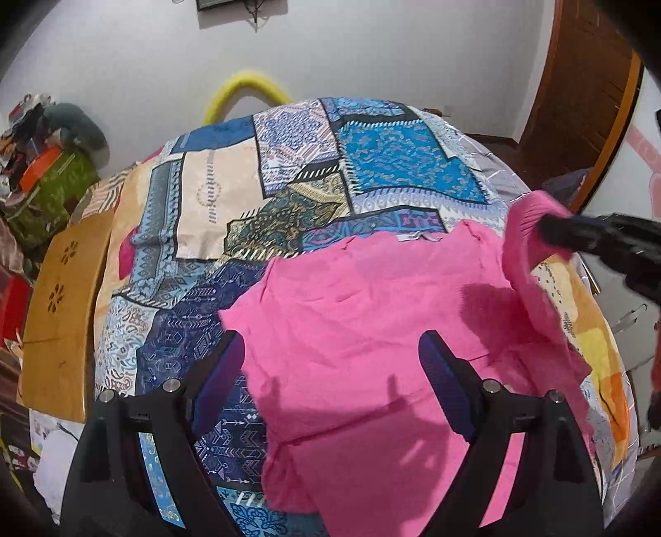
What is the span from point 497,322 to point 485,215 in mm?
234

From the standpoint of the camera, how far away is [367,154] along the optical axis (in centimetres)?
46.0

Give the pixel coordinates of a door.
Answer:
(578,103)

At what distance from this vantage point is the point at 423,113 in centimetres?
57.8

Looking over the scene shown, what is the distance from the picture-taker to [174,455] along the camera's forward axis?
0.134ft

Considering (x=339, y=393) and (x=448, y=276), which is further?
(x=448, y=276)

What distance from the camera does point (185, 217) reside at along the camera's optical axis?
0.401 meters

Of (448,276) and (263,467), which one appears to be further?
(448,276)

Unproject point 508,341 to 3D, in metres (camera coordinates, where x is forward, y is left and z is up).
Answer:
(0.210, -0.186, -0.078)

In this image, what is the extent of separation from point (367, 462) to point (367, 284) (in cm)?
16.0

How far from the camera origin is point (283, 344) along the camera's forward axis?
0.214m

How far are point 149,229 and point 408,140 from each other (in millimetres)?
553

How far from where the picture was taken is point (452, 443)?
144mm

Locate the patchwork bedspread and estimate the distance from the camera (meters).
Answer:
(289,174), 0.453 meters

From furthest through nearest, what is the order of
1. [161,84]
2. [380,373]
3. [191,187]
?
[161,84] → [191,187] → [380,373]

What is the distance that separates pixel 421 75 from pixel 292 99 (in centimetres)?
79.7

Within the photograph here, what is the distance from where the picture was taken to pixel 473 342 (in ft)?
0.680

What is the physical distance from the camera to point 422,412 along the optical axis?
16.9cm

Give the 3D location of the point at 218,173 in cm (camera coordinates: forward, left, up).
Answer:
(44.4, 22.3, 18.5)
